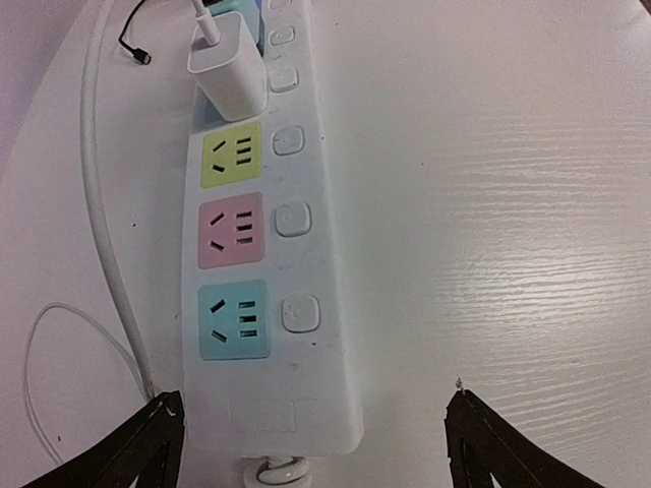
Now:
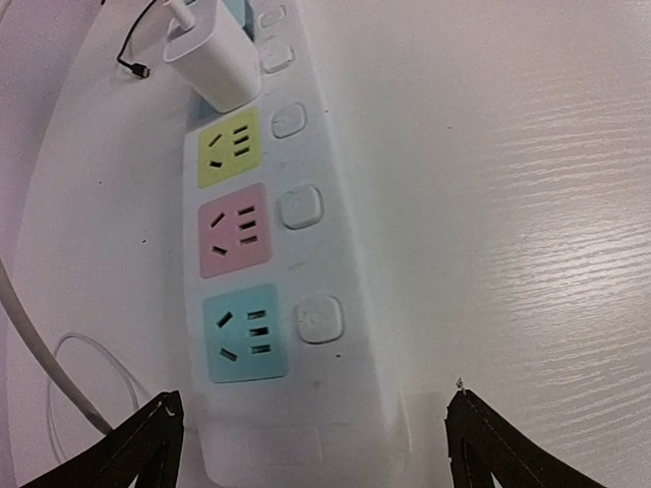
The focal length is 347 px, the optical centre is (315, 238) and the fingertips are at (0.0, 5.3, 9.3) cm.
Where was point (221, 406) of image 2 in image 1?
[208, 379]
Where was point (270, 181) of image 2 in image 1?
[267, 192]
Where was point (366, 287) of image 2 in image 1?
[341, 291]
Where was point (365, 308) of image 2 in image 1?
[339, 308]
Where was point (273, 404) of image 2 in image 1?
[255, 379]
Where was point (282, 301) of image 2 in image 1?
[270, 295]
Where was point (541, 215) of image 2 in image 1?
[488, 247]
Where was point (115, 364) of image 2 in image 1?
[102, 333]
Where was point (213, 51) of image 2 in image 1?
[233, 69]
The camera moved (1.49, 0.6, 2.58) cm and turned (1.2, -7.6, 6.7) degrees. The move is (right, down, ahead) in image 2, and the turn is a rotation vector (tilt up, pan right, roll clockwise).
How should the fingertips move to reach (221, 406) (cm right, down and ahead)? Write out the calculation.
Same point in image 1: (208, 379)
Lens distortion: large, but it mostly cancels out here
Corrected for the turn = (208, 379) rotated by (-1.2, 7.6, -6.7) degrees = (273, 392)
Parallax in x = 273 - 221 = 52 px
Pixels from centre = 273 - 315 = -42 px
Depth = (focal length * move right - pixels from centre * move ahead) / parallax = (347 * 1.49 - (-42) * 2.58) / 52 = (517.03 - (-108.36)) / 52 = 625.39 / 52 = 12.0 cm
Right of the camera ≈ -3.6 cm
Down from the camera ≈ 6.5 cm
From the fingertips = (right, down, depth) - fingertips = (-3.6, 6.5, 12.0) - (0.0, 5.3, 9.3) = (-3.6, 1.2, 2.7) cm
Would the fingertips close on that exact spot? no
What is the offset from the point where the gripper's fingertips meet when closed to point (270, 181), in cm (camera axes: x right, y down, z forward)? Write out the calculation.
Same point in image 1: (267, 192)
Lens distortion: small
Corrected for the turn = (267, 192) rotated by (-1.2, 7.6, -6.7) degrees = (309, 203)
Parallax in x = 309 - 270 = 39 px
Pixels from centre = 309 - 315 = -6 px
Depth = (focal length * move right - pixels from centre * move ahead) / parallax = (347 * 1.49 - (-6) * 2.58) / 39 = (517.03 - (-15.48)) / 39 = 532.51 / 39 = 13.7 cm
Right of the camera = (x - centre x) * depth / focal length = (270 - 315) * 13.7 / 347 = -1.8 cm
Down from the camera = (y - centre y) * depth / focal length = (181 - 238) * 13.7 / 347 = -2.3 cm
From the fingertips = (right, down, depth) - fingertips = (-1.8, -2.3, 13.7) - (0.0, 5.3, 9.3) = (-1.8, -7.6, 4.4) cm
Would the fingertips close on that exact spot? no
